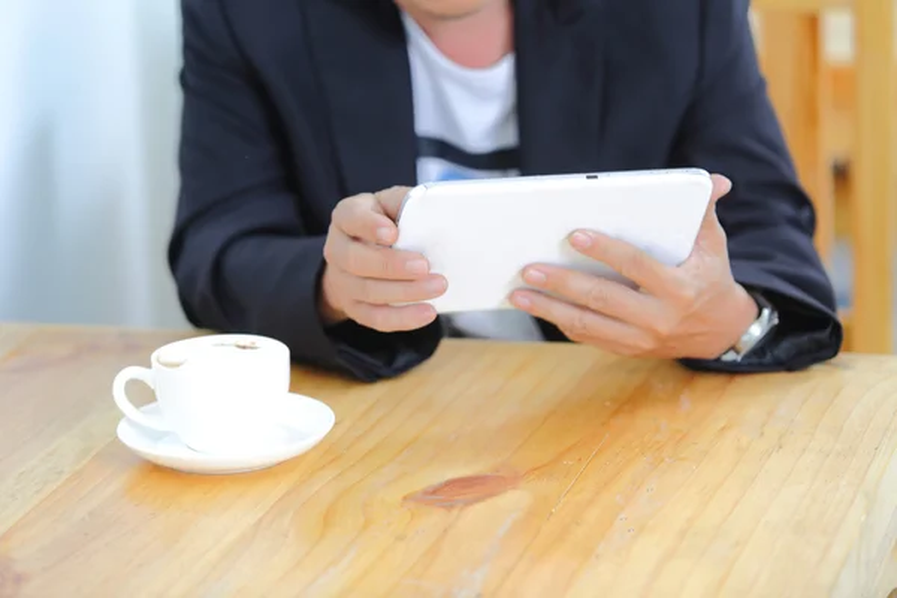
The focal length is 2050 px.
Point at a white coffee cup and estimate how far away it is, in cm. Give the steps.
Position in the image: (213, 390)
Edges: (114, 396), (289, 386)
Size in pixels = √((289 - 114)² + (396 - 386)²) = 175 px
Actual size ≈ 10.9 cm
Distance = focal length · actual size / size in pixels = 2050 · 10.9 / 175 = 127.7 cm
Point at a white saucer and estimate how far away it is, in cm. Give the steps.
Position in the image: (284, 447)
Edges: (126, 446), (332, 426)
Size in pixels = √((332 - 126)² + (446 - 426)²) = 207 px
Actual size ≈ 13.1 cm
Distance = focal length · actual size / size in pixels = 2050 · 13.1 / 207 = 129.7 cm
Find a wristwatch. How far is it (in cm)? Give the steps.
Position in the image: (754, 331)
Edges: (731, 362), (772, 305)
Size in pixels = √((772 - 731)² + (362 - 305)²) = 70 px
Actual size ≈ 5.0 cm
Distance = focal length · actual size / size in pixels = 2050 · 5.0 / 70 = 146.4 cm
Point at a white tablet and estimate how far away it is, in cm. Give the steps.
Position in the image: (544, 226)
Edges: (398, 247), (709, 199)
Size in pixels = √((709 - 398)² + (247 - 199)²) = 315 px
Actual size ≈ 20.1 cm
Distance = focal length · actual size / size in pixels = 2050 · 20.1 / 315 = 130.8 cm
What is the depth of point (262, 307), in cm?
150.6
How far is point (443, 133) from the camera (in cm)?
167.5
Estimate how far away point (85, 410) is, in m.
1.396
